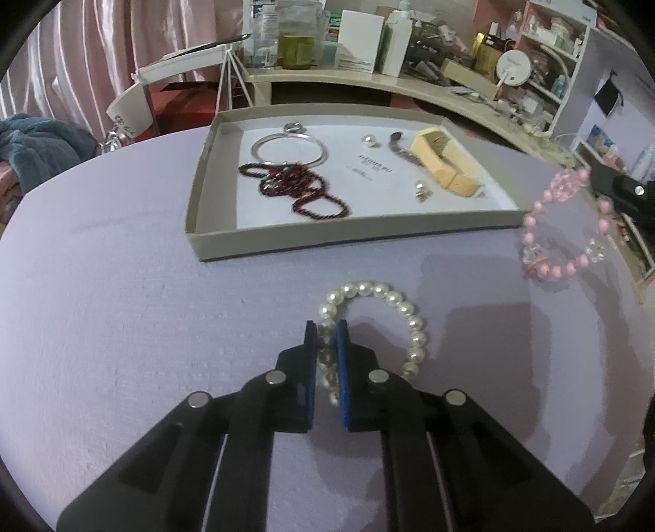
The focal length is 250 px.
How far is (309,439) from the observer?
10.1 cm

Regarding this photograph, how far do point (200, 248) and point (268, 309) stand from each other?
0.055m

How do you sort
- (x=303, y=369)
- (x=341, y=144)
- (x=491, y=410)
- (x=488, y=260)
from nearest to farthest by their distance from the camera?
(x=303, y=369) < (x=491, y=410) < (x=488, y=260) < (x=341, y=144)

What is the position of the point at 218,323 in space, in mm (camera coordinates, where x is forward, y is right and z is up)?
(129, -61, -31)

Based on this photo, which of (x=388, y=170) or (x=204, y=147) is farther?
(x=388, y=170)

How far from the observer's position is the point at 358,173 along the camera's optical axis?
0.215 meters

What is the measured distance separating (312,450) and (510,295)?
177mm

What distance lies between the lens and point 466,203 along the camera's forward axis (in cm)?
21.3

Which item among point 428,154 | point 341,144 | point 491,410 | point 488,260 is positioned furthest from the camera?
point 341,144

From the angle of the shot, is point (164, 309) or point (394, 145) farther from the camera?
point (394, 145)

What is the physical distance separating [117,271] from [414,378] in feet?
0.688

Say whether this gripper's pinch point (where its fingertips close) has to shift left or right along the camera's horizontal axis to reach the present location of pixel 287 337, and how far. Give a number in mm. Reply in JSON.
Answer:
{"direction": "left", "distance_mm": 21}

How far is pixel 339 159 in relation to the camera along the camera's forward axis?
0.738 feet

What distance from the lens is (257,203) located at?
182 millimetres

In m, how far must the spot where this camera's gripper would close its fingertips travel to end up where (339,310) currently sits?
0.017

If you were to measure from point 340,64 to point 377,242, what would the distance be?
0.626m

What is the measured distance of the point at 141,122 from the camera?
1.178ft

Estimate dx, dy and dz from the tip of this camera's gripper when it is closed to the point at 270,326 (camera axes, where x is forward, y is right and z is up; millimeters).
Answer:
(1, -30, 3)

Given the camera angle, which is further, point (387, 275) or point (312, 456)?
point (387, 275)

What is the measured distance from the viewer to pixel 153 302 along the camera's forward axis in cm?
13.0

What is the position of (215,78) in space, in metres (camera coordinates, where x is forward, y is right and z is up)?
(0.522, -0.323, 0.547)

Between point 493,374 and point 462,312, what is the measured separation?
48 mm

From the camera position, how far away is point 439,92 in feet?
1.795

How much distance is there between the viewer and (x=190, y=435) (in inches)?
1.96

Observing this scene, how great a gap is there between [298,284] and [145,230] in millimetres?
133

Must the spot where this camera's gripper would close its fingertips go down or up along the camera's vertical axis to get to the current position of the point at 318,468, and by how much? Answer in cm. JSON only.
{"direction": "down", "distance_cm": 6.2}

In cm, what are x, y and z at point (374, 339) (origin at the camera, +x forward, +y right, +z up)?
(13.4, 2.6, -4.0)
